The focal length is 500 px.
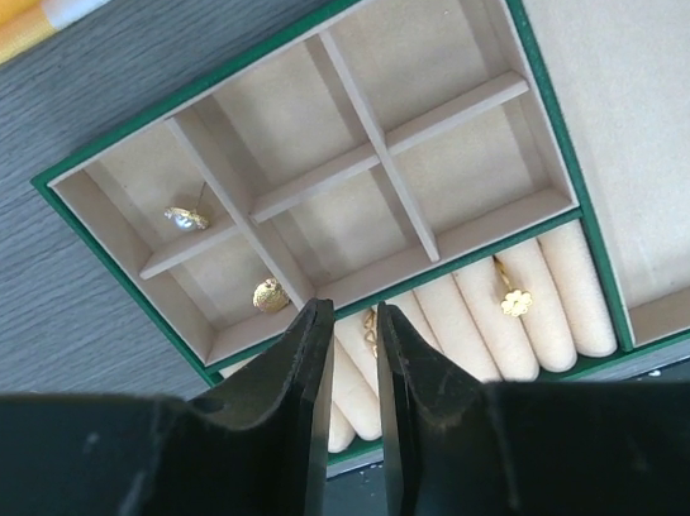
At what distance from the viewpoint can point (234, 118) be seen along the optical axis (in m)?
0.16

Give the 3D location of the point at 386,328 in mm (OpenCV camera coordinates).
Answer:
(10, 17, 118)

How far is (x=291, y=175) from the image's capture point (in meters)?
0.17

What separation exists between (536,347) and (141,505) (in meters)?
0.18

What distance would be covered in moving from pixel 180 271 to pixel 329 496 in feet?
0.48

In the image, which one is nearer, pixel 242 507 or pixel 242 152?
pixel 242 507

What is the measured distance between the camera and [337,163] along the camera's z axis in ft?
0.52

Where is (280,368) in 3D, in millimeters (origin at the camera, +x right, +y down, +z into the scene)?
(-12, 20, 93)

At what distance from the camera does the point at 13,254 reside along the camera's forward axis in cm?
19.4

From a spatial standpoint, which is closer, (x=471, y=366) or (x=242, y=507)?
(x=242, y=507)

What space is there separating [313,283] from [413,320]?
0.04 meters

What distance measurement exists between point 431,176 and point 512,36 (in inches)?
2.00

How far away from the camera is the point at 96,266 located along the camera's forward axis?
195 mm

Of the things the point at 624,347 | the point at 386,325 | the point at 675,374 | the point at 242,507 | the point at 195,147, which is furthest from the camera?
the point at 675,374

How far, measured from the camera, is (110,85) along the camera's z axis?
0.529 feet

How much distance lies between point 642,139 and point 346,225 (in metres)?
0.10

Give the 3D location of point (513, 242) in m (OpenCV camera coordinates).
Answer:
(0.054, -0.005, 0.158)

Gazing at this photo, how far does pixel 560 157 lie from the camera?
14.3 centimetres

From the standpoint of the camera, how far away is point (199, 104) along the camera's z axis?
159 mm

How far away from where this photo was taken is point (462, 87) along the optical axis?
152 mm

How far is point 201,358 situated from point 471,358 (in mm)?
100

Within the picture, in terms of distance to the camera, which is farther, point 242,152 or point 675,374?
point 675,374

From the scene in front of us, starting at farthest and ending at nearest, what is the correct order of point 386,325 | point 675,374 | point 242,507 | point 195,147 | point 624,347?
point 675,374 > point 624,347 > point 195,147 > point 386,325 > point 242,507
